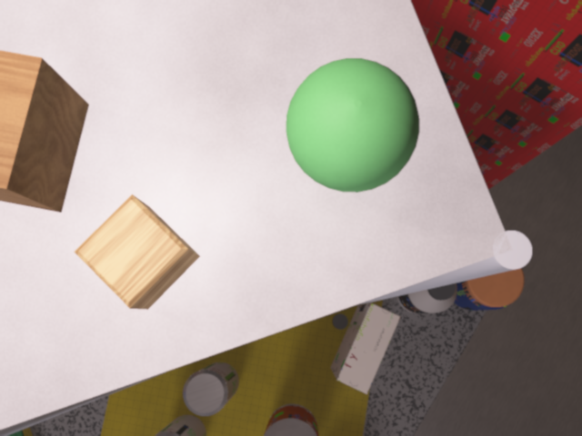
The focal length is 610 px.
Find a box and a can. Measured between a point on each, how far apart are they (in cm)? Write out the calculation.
Box: at (364, 346), depth ≈ 68.6 cm
Can: at (210, 389), depth ≈ 71.8 cm
Gap across the image ≈ 18.5 cm
Depth gap = 71.8 - 68.6 = 3.2 cm
Distance = √(gap across the image² + depth gap²) = √(18.5² + 3.2²) = 18.8 cm
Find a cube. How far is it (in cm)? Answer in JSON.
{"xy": [136, 253], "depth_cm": 18.9}
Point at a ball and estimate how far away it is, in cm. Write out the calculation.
Position in the image: (352, 124)
Opposite edges: (352, 58), (352, 192)
Span in pixels = 192 - 58 = 134 px
True span ≈ 4.1 cm
Distance = focal length · true span / span in pixels = 610 · 4.1 / 134 = 18.7 cm
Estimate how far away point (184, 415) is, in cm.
83.5
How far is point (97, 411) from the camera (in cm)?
84.8
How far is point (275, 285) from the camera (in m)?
0.212
